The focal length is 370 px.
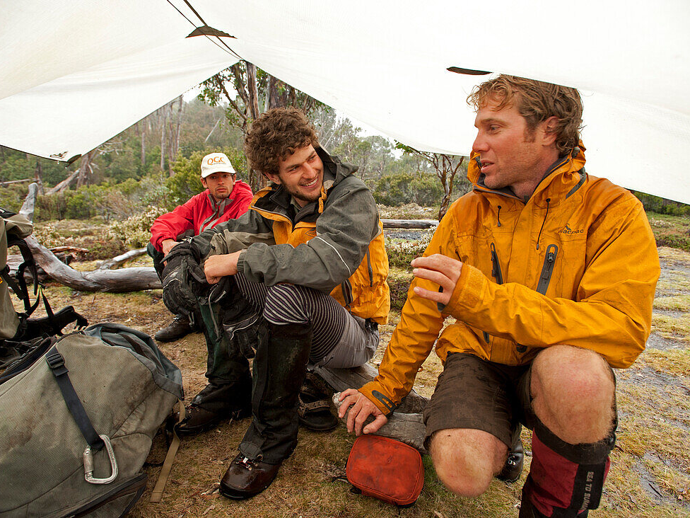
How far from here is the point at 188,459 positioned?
1867mm

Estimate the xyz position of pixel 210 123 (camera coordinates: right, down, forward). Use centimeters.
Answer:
(-1581, -1592, 4362)

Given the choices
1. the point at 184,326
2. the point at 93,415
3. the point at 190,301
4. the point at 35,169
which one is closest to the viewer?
the point at 93,415

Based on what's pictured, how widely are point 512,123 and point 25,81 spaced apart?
8.24ft

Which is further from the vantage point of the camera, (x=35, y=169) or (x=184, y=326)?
(x=35, y=169)

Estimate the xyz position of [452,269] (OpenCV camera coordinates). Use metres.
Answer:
(0.38, 0.04, 1.29)

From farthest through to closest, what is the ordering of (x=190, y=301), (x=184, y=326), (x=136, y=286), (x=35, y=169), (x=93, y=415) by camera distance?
(x=35, y=169) → (x=136, y=286) → (x=184, y=326) → (x=190, y=301) → (x=93, y=415)

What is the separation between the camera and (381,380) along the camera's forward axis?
1689mm

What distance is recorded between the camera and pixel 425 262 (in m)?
1.31

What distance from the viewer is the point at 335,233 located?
1738 millimetres

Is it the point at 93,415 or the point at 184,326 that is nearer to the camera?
the point at 93,415

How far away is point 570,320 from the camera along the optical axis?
1198mm

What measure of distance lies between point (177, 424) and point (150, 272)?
9.97 feet

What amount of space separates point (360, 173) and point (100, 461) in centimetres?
2525

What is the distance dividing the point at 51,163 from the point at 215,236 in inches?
1406

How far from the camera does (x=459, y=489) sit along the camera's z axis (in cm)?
123

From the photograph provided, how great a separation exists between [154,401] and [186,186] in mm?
9470

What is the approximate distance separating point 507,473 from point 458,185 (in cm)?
2068

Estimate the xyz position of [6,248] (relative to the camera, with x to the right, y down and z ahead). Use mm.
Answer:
(-2642, -81, 2901)

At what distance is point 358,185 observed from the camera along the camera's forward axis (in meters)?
1.94

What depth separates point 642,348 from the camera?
3.82 ft

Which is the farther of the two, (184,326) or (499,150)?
(184,326)

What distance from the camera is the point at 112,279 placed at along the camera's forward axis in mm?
4519
